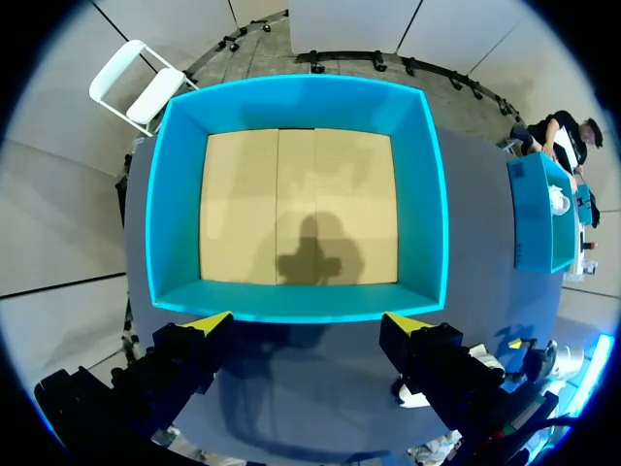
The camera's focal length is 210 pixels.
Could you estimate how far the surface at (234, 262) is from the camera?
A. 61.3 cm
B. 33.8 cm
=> B. 33.8 cm
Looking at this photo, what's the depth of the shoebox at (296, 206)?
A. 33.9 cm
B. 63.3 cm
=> A. 33.9 cm
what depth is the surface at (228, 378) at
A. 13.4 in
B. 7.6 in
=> A. 13.4 in
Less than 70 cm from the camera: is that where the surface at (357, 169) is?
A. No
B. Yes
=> B. Yes
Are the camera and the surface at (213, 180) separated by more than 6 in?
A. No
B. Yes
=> B. Yes
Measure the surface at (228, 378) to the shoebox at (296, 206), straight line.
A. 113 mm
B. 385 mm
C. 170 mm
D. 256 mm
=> B. 385 mm
